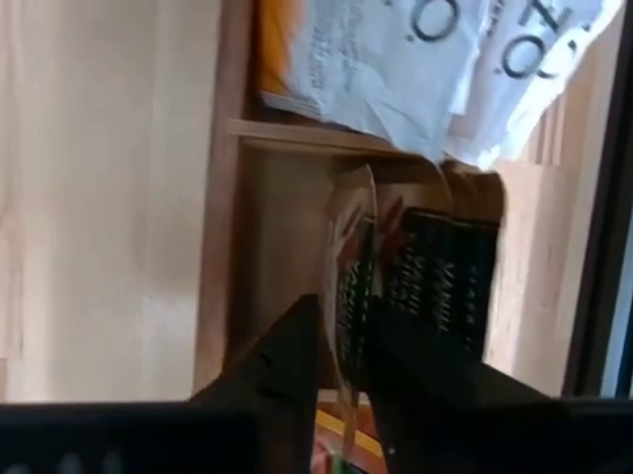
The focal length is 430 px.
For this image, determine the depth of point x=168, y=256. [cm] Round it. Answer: Roughly 17 cm from the viewpoint.
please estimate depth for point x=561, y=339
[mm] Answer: Roughly 190 mm.
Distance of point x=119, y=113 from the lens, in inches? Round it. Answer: It's 6 in away.
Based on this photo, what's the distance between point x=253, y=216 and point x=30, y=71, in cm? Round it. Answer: 10 cm or so.
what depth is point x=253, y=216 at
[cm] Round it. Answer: Maybe 16 cm.
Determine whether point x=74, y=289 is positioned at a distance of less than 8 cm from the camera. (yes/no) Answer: no
